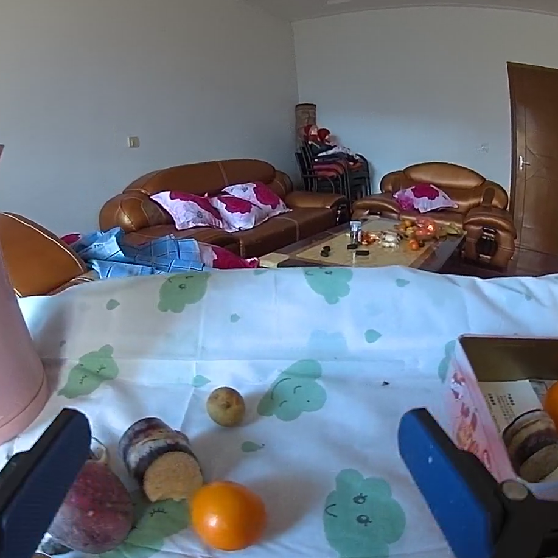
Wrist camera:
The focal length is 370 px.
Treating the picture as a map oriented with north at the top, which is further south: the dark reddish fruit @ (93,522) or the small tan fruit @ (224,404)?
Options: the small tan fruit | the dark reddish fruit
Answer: the dark reddish fruit
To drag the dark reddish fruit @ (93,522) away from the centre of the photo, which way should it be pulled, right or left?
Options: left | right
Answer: left
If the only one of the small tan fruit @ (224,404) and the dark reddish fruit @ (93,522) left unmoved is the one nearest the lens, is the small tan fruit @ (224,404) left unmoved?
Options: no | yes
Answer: no
